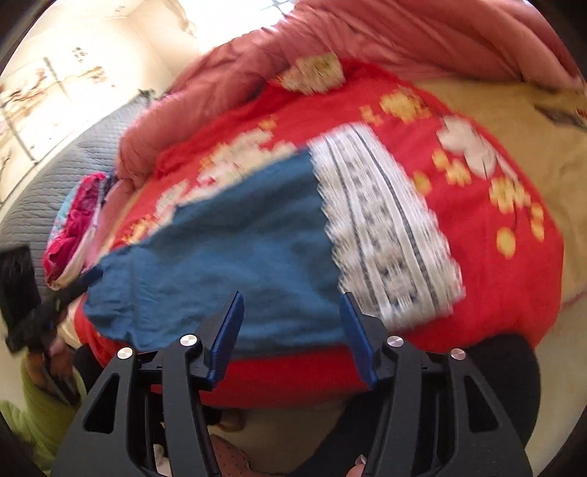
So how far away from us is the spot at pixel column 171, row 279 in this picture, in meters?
About 0.221 meters from the camera.

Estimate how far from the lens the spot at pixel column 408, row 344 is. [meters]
Looks like 0.070 meters.

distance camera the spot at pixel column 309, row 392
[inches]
Roughly 5.1 inches from the viewpoint.

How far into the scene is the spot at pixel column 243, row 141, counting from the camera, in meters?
It's 0.444 meters away.

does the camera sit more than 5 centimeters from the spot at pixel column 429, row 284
yes

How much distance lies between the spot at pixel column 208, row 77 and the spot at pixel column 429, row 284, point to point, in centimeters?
Close to 81.7 centimeters.

